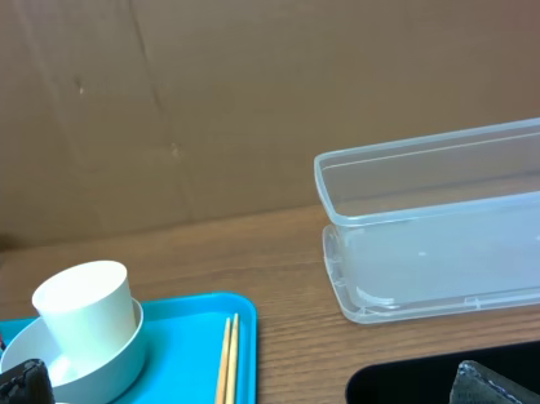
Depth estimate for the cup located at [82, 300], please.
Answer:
The cup located at [82, 300] is at a depth of 34.2 centimeters.
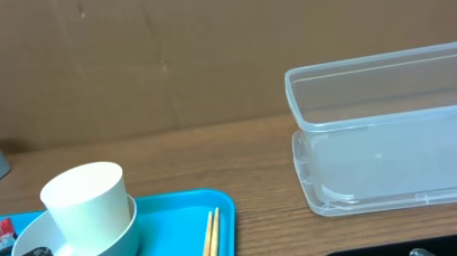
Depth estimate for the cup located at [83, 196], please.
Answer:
The cup located at [83, 196] is at a depth of 34.2 centimeters.
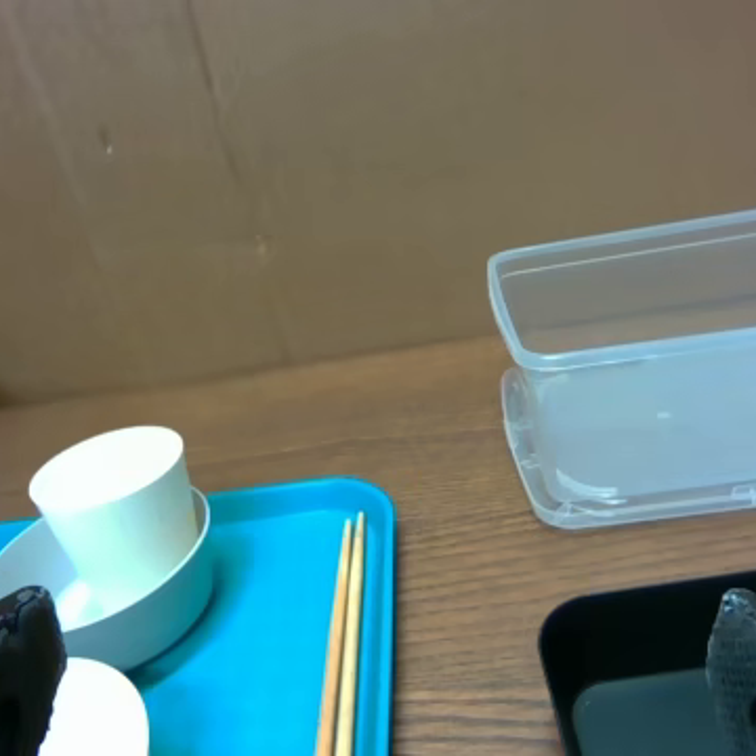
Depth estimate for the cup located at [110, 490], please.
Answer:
The cup located at [110, 490] is at a depth of 34.1 centimeters.
